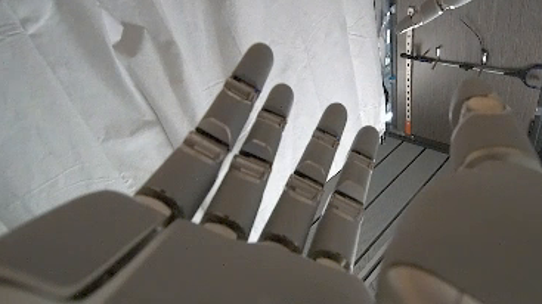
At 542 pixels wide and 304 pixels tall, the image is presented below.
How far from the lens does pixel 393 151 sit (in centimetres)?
243.0

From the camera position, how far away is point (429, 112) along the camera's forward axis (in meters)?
2.259

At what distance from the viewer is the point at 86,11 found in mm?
647

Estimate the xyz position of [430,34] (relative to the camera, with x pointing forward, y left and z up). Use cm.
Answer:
(202.8, -105.1, 71.1)

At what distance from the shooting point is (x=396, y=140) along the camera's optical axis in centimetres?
252.8

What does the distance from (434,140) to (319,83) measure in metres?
1.679

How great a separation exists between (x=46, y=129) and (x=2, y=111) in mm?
62

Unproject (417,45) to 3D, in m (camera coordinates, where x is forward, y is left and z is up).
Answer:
(2.134, -1.010, 0.678)

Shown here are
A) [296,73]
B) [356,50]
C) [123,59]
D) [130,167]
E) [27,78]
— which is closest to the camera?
[27,78]

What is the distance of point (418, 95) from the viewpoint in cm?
227.9

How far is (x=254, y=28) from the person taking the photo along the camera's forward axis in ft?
2.791

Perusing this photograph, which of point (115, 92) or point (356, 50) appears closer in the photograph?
point (115, 92)

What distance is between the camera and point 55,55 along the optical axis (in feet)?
2.114

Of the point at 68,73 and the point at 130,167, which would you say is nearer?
the point at 68,73

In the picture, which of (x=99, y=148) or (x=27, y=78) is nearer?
(x=27, y=78)

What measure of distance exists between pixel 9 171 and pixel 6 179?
0.042 ft

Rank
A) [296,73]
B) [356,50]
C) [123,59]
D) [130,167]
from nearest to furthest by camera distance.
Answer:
[123,59]
[130,167]
[296,73]
[356,50]

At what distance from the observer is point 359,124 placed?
121.6cm

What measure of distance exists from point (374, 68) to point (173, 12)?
73.6 centimetres

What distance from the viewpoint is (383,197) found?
2083mm

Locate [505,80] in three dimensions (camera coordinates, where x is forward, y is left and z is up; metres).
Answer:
(1.769, -1.402, 0.397)

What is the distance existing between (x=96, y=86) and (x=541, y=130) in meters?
2.209

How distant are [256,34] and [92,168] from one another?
46.2 centimetres
